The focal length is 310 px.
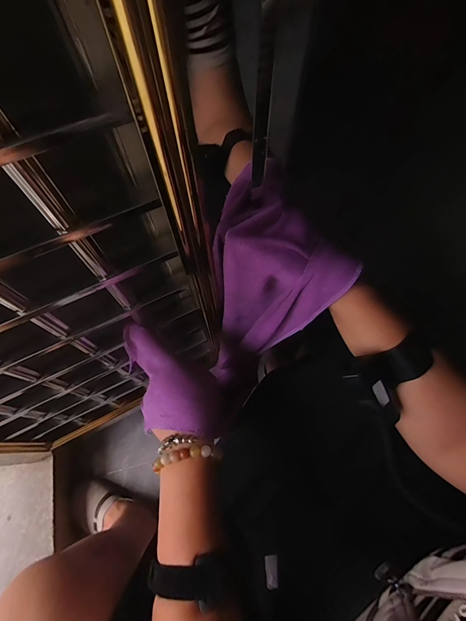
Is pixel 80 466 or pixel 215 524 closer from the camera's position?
pixel 215 524

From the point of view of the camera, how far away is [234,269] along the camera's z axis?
299 millimetres

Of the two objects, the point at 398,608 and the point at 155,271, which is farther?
the point at 155,271

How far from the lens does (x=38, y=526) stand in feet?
1.909

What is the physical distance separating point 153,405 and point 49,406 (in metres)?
0.217

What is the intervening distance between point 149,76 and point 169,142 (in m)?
0.035

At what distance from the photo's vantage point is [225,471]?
416 millimetres

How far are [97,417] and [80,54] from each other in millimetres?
568

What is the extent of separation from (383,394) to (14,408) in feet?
1.419

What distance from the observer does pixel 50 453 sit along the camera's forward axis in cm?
62.4

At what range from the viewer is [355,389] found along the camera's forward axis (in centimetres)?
28.3

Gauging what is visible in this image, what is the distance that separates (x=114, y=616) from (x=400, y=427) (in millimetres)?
351

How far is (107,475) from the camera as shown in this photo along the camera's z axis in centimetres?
69.8

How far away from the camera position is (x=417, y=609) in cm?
20.1

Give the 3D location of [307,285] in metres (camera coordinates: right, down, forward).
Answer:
(0.069, -0.024, 0.284)

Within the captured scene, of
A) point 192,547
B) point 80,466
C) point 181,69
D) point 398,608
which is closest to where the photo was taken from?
point 181,69

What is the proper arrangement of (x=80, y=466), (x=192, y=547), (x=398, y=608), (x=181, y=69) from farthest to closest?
(x=80, y=466)
(x=192, y=547)
(x=398, y=608)
(x=181, y=69)

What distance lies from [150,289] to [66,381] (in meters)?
0.189

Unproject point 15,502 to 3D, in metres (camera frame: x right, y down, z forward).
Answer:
(-0.421, 0.372, 0.591)

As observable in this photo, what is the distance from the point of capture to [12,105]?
16.0cm

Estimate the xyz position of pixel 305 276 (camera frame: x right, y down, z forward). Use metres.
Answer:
(0.066, -0.031, 0.279)

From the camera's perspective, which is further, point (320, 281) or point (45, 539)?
point (45, 539)

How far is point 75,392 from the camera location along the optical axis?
0.443 m
